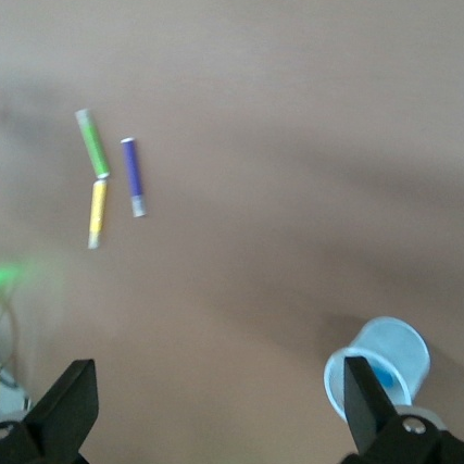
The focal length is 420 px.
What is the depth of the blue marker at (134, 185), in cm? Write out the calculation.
Physical span ≈ 13.2 cm
Edge pixels: (127, 138), (140, 215)
Apparent span = √((140 - 127)² + (215 - 138)²) = 78 px
Distance from the camera = focal length · physical span / apparent span = 420 · 13.2 / 78 = 71.1 cm
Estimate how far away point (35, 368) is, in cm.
100.1
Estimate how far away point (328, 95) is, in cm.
50.8
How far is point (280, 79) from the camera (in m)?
0.542
